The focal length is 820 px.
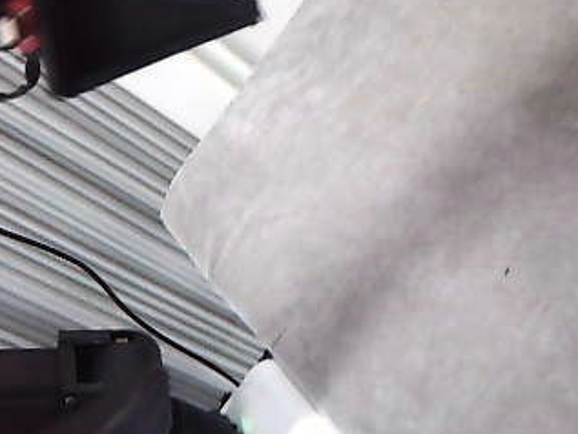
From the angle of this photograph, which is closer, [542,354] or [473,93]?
[542,354]

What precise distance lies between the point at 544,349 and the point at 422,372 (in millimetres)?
91

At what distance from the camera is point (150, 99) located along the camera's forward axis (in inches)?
63.06

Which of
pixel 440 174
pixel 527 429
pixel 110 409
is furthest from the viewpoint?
pixel 440 174

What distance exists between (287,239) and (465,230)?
0.645 feet

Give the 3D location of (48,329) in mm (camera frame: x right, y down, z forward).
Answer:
(-458, 215, 1667)

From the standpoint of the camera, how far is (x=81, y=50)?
1.098 feet

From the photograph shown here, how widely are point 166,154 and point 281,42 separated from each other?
78.2 cm

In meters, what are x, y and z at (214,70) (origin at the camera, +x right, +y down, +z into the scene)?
(-0.144, -0.287, 1.624)

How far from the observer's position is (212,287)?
76.4 centimetres

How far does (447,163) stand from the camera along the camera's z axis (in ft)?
1.995

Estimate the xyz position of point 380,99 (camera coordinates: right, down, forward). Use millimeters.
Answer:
(79, -103, 713)

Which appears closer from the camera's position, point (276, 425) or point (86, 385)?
point (86, 385)

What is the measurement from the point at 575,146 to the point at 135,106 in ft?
3.884

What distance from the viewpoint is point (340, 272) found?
0.639 metres

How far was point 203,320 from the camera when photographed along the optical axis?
184.3 cm

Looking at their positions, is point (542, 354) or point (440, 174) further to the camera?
point (440, 174)

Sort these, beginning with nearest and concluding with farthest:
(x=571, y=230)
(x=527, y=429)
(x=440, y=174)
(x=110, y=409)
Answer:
(x=110, y=409)
(x=527, y=429)
(x=571, y=230)
(x=440, y=174)

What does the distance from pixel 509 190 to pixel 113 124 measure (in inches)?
45.50

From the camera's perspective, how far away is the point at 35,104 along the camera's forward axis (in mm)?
1513

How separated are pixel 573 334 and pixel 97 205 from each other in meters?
1.285

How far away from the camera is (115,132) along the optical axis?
159.5 centimetres

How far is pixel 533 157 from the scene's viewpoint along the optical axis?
545mm
